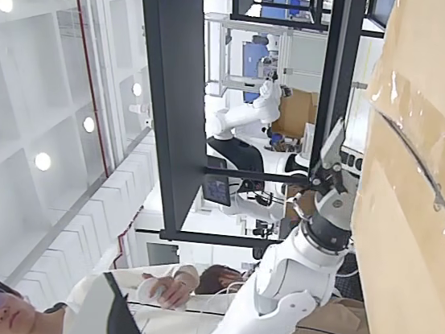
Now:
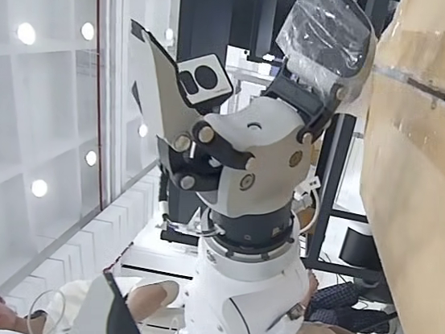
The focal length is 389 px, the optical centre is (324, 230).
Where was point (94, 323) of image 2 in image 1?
on the gripper
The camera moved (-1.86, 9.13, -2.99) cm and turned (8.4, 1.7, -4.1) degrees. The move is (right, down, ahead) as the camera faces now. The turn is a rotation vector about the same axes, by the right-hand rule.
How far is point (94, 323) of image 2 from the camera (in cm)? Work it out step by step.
Same point in image 1: it moves with the camera, so can't triangulate
Depth by eye ≈ 9.2 cm
